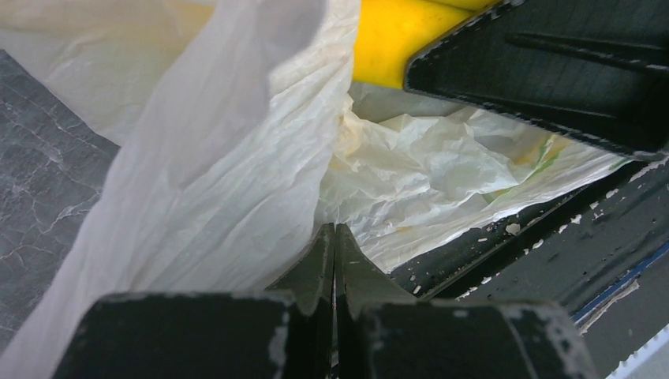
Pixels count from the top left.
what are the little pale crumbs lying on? the dark surface at the lower right
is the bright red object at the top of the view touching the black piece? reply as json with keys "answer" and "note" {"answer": "yes", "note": "the bright object at the top is yellow, not red, and it meets the black piece"}
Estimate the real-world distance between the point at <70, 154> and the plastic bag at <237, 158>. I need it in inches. 3.1
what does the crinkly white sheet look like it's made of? it looks like thin, wrinkled plastic.
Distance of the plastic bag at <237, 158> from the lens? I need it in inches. 4.2
